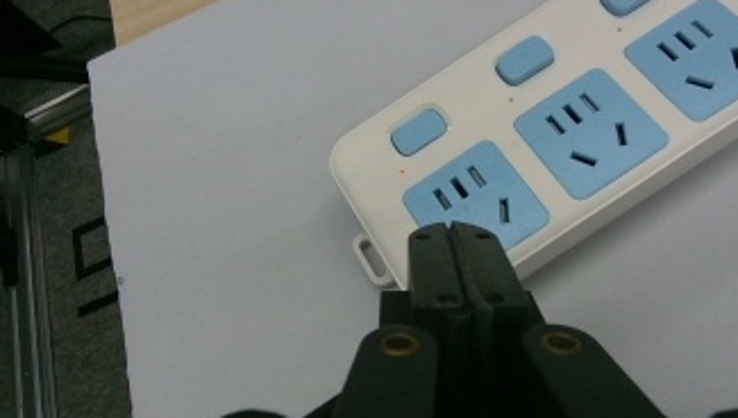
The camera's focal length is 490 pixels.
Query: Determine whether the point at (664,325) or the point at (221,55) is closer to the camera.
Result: the point at (664,325)
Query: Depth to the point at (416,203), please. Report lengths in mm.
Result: 155 mm
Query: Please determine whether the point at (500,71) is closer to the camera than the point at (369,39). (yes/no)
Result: yes
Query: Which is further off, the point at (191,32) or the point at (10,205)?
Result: the point at (10,205)
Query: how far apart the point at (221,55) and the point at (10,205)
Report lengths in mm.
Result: 1222 mm
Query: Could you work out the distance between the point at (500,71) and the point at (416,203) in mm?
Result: 52 mm
